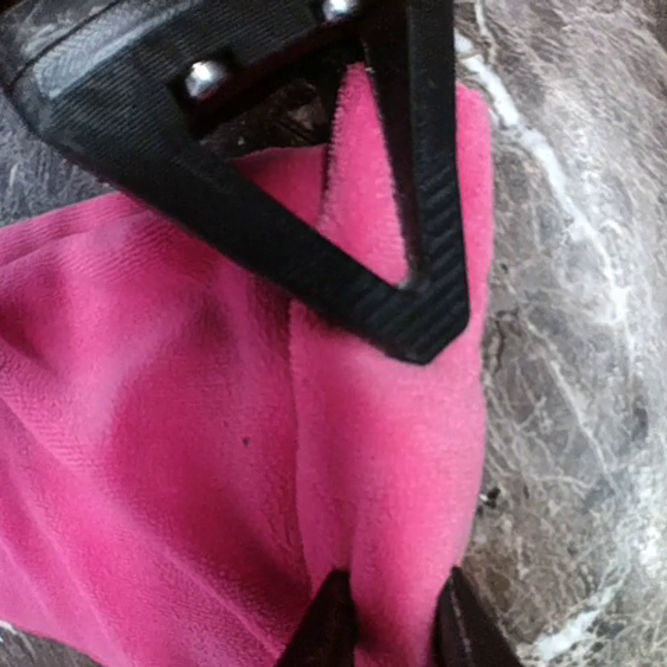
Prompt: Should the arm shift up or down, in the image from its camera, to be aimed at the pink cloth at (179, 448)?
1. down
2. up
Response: 2

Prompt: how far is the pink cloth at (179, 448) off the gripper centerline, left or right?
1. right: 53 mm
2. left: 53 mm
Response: 2

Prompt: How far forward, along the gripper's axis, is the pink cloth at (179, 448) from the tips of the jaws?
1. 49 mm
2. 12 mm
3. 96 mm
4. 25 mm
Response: 4

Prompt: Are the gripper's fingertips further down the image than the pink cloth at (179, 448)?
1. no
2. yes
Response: 2

